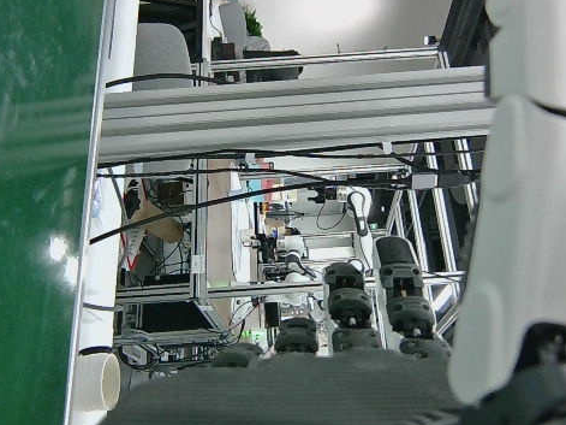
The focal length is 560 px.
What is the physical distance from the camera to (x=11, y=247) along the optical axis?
0.246 meters

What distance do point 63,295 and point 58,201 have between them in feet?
0.164

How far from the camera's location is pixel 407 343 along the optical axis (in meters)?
0.199

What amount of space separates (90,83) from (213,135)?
0.157m

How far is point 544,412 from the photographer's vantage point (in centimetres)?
6.3

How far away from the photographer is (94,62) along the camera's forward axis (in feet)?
1.216

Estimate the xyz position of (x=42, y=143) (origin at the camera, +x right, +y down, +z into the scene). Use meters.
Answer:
(-0.121, -0.034, 0.282)

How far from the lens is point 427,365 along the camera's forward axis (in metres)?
0.095

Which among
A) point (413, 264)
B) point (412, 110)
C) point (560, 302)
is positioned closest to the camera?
point (560, 302)

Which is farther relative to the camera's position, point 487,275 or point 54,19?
point 54,19

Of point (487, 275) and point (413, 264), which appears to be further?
point (413, 264)

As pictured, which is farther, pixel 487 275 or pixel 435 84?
pixel 435 84

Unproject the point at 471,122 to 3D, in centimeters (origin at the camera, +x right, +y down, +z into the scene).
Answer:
(17.0, -8.1, 49.7)

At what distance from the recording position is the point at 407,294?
231 millimetres

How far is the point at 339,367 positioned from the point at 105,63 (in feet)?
1.168

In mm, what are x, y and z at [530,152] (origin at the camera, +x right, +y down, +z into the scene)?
(31, -8, 70)

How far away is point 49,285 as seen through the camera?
0.928ft

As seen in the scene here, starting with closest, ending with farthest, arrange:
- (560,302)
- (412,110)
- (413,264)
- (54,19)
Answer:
1. (560,302)
2. (413,264)
3. (54,19)
4. (412,110)

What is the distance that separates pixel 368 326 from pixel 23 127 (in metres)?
0.181

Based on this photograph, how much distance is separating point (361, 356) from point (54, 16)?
0.283 m

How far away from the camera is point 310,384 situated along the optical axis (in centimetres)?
8.5

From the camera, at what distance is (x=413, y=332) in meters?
0.212

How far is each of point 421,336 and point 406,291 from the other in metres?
0.027
